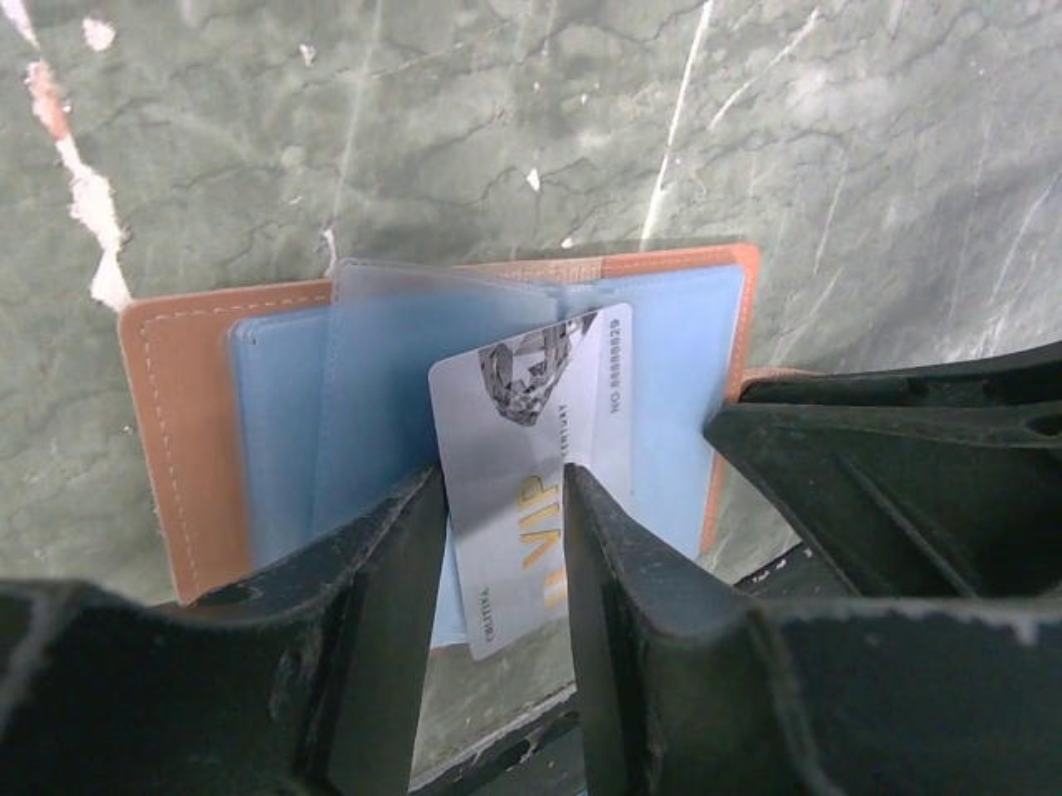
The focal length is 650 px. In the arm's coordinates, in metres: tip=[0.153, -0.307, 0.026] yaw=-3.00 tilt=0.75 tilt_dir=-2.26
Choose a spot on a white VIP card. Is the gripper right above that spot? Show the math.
White VIP card: pixel (536, 402)
Where the gripper would land: (521, 474)
Gap right in the picture ≈ 0.004 m
Gap up in the picture ≈ 0.018 m
Picture right, in the arm's axes = (cos(yaw), sin(yaw)) = (cos(-3.00), sin(-3.00)) = (-0.990, -0.141)
Picture up, in the arm's axes = (-sin(yaw), cos(yaw)) = (0.141, -0.990)
Move = gap right × picture right + gap up × picture up = 0.004 × (-0.990, -0.141) + 0.018 × (0.141, -0.990) = (-0.001, -0.018) m
Target = tip + move = (0.153, -0.307) + (-0.001, -0.018) = (0.152, -0.325) m
Length of the move = √((-0.001)² + (-0.018)²) = 0.018 m
Lined up (within 0.02 m)? 0.018 < 0.02, so yes
